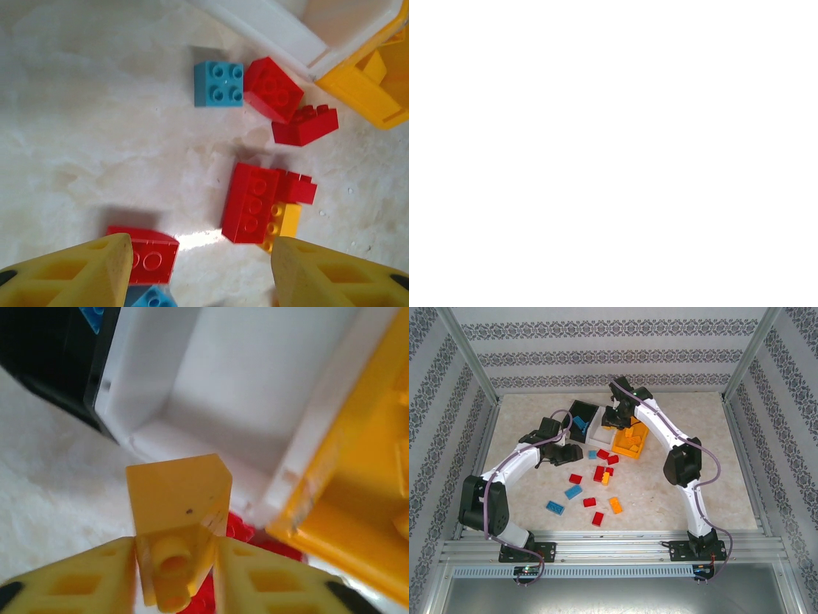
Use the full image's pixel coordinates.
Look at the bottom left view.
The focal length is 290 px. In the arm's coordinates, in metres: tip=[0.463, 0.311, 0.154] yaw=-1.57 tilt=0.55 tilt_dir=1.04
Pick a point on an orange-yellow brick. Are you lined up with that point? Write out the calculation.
Orange-yellow brick: pixel (177, 494)
Going straight down, the gripper lands at: (175, 551)
Offset right in the image ≈ 0.002 m
Offset up in the image ≈ 0.020 m
Image right, in the arm's axes = (cos(yaw), sin(yaw)) = (cos(-1.57), sin(-1.57)) = (0.001, -1.000)
Image up, in the arm's axes = (-sin(yaw), cos(yaw)) = (1.000, 0.001)
Move = offset right × image right + offset up × image up = 0.002 × (0.001, -1.000) + 0.020 × (1.000, 0.001) = (0.020, -0.002) m
Goal = tip + move = (0.463, 0.311) + (0.020, -0.002) = (0.483, 0.309) m
Length of the move = √(0.020² + (-0.002)²) = 0.02010 m
Lined up (within 0.02 m)? 0.02010 ≥ 0.02, so no
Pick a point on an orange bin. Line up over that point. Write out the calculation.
Orange bin: pixel (350, 505)
Going straight down, the gripper lands at: (175, 551)
Offset right in the image ≈ 0.061 m
Offset up in the image ≈ -0.027 m (measured in the arm's xy plane; from this camera angle, the point appears above the landing spot)
Image right, in the arm's axes = (cos(yaw), sin(yaw)) = (cos(-1.57), sin(-1.57)) = (0.001, -1.000)
Image up, in the arm's axes = (-sin(yaw), cos(yaw)) = (1.000, 0.001)
Move = offset right × image right + offset up × image up = 0.061 × (0.001, -1.000) + (-0.027) × (1.000, 0.001) = (-0.027, -0.061) m
Goal = tip + move = (0.463, 0.311) + (-0.027, -0.061) = (0.436, 0.250) m
Length of the move = √((-0.027)² + (-0.061)²) = 0.067 m
Already lined up (within 0.02 m)? 0.067 ≥ 0.02, so no
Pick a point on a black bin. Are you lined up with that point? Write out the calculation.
Black bin: pixel (26, 328)
Going straight down, the gripper lands at: (175, 551)
Offset right in the image ≈ -0.186 m
Offset up in the image ≈ 0.100 m
Image right, in the arm's axes = (cos(yaw), sin(yaw)) = (cos(-1.57), sin(-1.57)) = (0.001, -1.000)
Image up, in the arm's axes = (-sin(yaw), cos(yaw)) = (1.000, 0.001)
Move = offset right × image right + offset up × image up = -0.186 × (0.001, -1.000) + 0.100 × (1.000, 0.001) = (0.100, 0.186) m
Goal = tip + move = (0.463, 0.311) + (0.100, 0.186) = (0.563, 0.497) m
Length of the move = √(0.100² + 0.186²) = 0.211 m
Lined up (within 0.02 m)? 0.211 ≥ 0.02, so no
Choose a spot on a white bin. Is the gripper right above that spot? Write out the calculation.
White bin: pixel (247, 373)
Going straight down, the gripper lands at: (175, 551)
Offset right in the image ≈ -0.013 m (measured in the arm's xy plane; from this camera angle, the point appears right of the landing spot)
Offset up in the image ≈ 0.061 m
Image right, in the arm's axes = (cos(yaw), sin(yaw)) = (cos(-1.57), sin(-1.57)) = (0.001, -1.000)
Image up, in the arm's axes = (-sin(yaw), cos(yaw)) = (1.000, 0.001)
Move = offset right × image right + offset up × image up = -0.013 × (0.001, -1.000) + 0.061 × (1.000, 0.001) = (0.061, 0.013) m
Goal = tip + move = (0.463, 0.311) + (0.061, 0.013) = (0.524, 0.324) m
Length of the move = √(0.061² + 0.013²) = 0.062 m
Lined up (within 0.02 m)? 0.062 ≥ 0.02, so no
